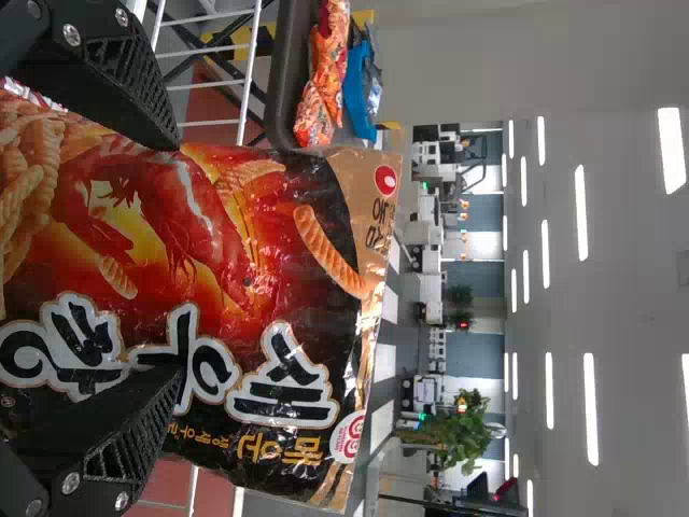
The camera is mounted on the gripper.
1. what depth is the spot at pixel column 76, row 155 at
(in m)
The depth is 0.17m.
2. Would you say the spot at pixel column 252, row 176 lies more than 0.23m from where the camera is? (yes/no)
no
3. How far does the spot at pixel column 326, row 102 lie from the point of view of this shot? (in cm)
Around 113cm.
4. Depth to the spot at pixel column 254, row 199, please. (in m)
Maybe 0.18m.
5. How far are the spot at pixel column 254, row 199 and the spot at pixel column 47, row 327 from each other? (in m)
I get 0.09m.
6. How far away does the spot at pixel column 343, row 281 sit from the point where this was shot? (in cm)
Approximately 18cm.
